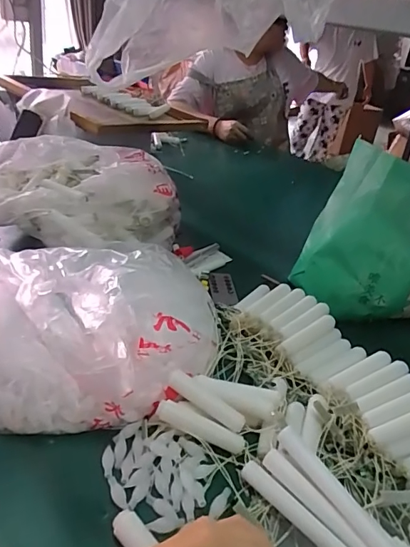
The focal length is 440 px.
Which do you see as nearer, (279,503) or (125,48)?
(279,503)

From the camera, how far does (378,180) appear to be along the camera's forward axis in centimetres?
55.3

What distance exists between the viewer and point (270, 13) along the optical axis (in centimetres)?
43.4

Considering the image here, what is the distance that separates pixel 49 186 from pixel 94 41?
259 millimetres

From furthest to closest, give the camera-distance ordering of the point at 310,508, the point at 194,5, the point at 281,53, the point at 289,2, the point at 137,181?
the point at 281,53
the point at 137,181
the point at 194,5
the point at 310,508
the point at 289,2

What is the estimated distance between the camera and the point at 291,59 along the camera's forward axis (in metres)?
1.595

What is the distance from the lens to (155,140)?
1.246 m

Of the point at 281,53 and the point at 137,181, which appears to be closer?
the point at 137,181

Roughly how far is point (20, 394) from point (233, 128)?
1154mm

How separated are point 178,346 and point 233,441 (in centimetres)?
11.3

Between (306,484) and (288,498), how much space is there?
0.020 m

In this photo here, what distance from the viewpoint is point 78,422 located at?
44.3 centimetres

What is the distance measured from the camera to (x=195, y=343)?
1.647 ft

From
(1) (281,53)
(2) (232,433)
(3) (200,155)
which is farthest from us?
(1) (281,53)

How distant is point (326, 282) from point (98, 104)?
2.721 feet

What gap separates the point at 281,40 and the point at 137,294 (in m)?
1.303

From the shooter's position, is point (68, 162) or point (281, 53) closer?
point (68, 162)

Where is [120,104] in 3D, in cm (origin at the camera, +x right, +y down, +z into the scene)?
(-20.7, -42.0, 108.3)

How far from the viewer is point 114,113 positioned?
3.593ft

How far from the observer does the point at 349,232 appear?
585 millimetres

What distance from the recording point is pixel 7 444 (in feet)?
1.420

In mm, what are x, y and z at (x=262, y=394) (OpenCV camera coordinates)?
(59, 123, 462)

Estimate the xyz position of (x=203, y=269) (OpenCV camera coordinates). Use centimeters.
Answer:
(-0.1, -0.8, 71.8)
